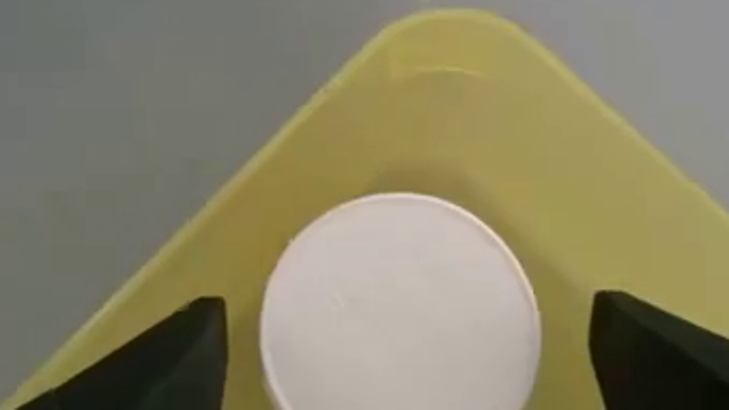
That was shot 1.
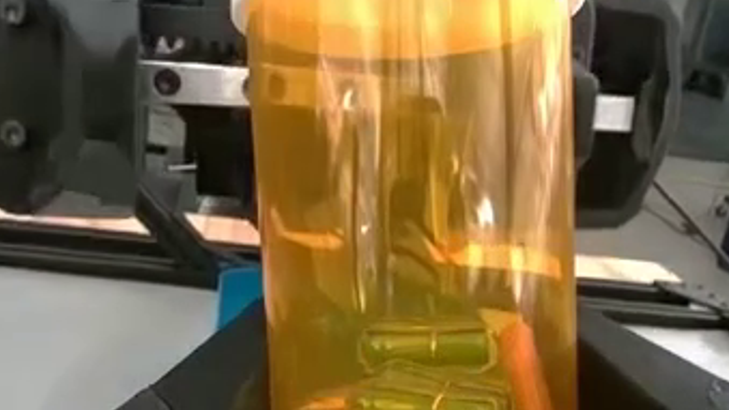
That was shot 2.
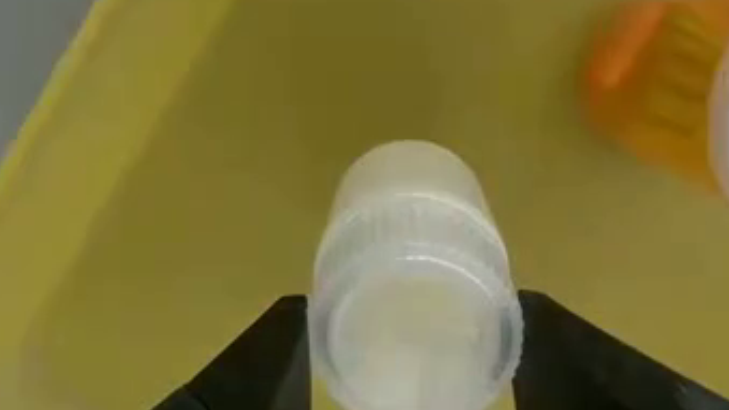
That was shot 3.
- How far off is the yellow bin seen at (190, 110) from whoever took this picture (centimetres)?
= 16.3
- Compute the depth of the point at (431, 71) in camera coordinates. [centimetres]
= 16.2
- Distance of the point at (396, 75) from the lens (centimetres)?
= 16.2
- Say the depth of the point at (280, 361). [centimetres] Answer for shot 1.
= 11.4
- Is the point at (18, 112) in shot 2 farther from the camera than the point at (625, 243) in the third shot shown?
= no
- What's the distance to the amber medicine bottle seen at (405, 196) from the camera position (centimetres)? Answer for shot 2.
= 8.0
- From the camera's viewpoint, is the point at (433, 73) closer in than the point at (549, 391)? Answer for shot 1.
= yes
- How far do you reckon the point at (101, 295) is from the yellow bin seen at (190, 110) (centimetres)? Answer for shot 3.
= 5.2
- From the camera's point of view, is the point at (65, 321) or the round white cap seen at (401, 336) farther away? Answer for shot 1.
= point at (65, 321)
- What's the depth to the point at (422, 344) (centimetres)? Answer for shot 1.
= 11.4
